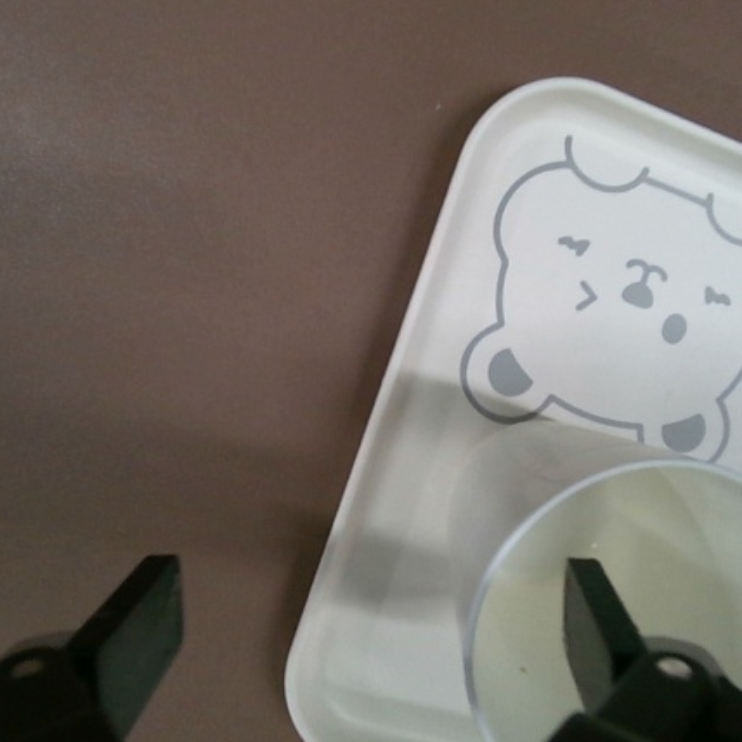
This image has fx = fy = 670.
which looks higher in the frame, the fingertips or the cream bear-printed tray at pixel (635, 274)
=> The cream bear-printed tray at pixel (635, 274).
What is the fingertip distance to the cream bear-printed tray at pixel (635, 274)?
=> 124 mm.
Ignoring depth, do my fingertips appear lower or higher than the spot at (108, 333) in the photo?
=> Lower.
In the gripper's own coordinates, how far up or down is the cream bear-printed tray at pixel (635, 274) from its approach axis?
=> Up 79 mm.
